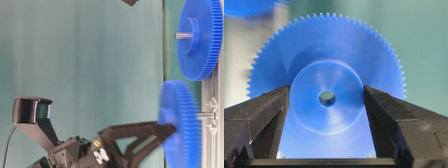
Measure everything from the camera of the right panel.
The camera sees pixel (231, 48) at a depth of 28.5 centimetres.
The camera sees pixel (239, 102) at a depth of 28.6 centimetres.
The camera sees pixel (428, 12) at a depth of 31.0 centimetres.
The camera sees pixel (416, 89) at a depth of 31.1 centimetres.
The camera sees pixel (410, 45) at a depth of 30.9 centimetres.
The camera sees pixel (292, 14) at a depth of 29.2 centimetres.
